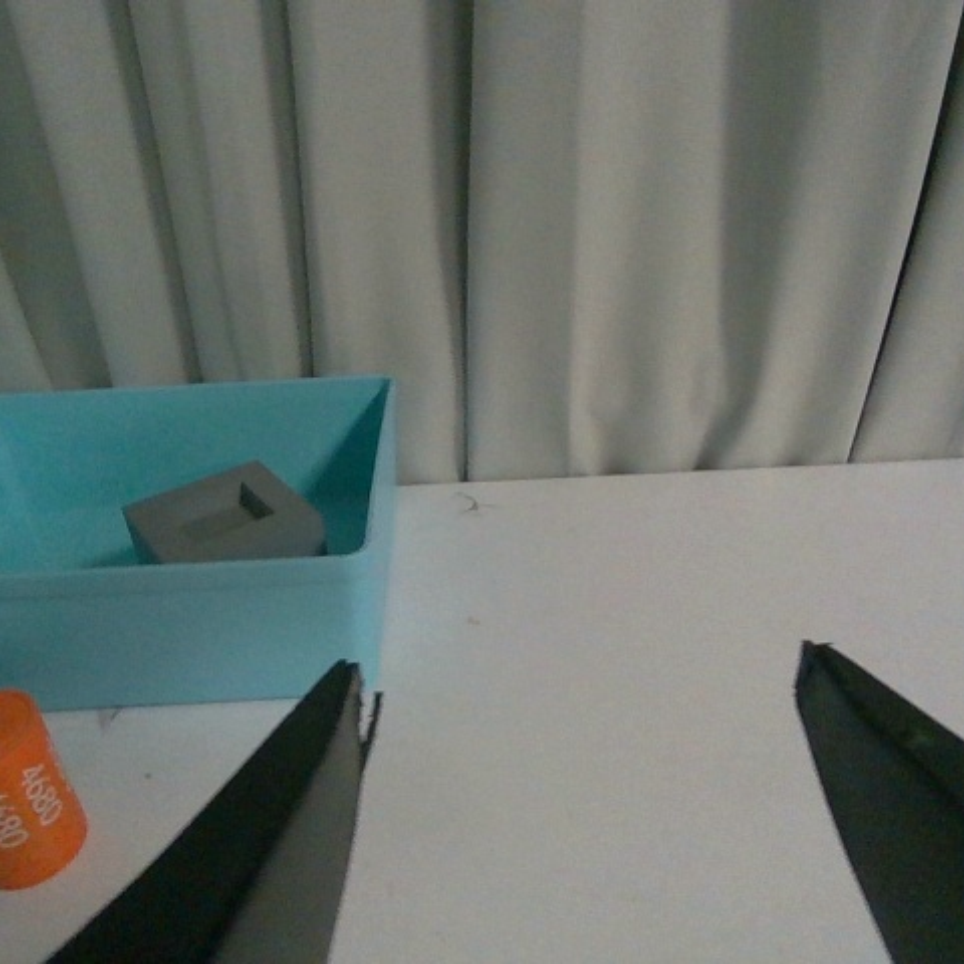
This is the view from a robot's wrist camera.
<question>Should the TCP slide left or right to align with the cylinder at x=5, y=790? Reply in plain English.</question>
<answer>The cylinder at x=5, y=790 lies to the gripper's left.</answer>
